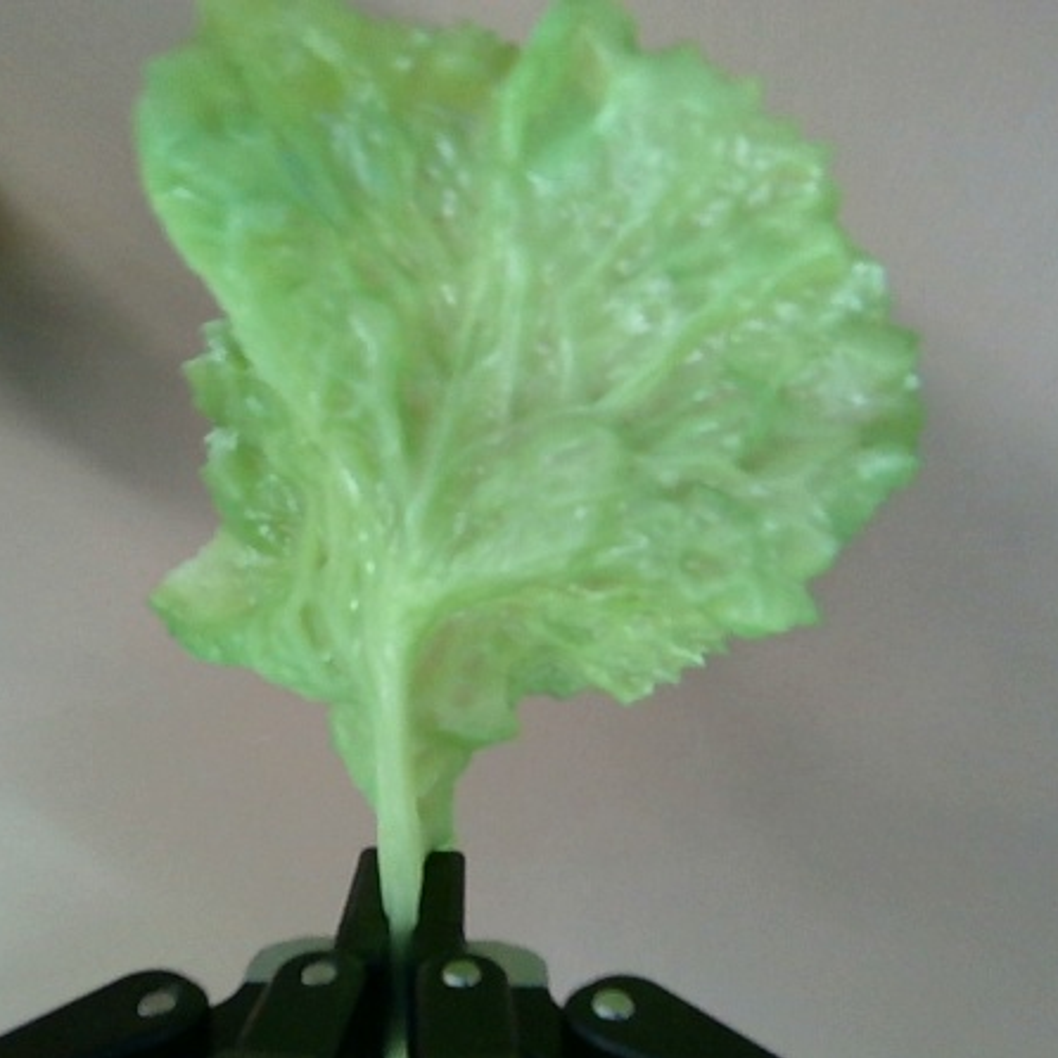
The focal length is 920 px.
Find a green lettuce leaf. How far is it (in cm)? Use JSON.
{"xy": [553, 380], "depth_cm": 12.2}
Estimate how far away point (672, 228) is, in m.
0.117
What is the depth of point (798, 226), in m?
0.117
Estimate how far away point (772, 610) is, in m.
0.128
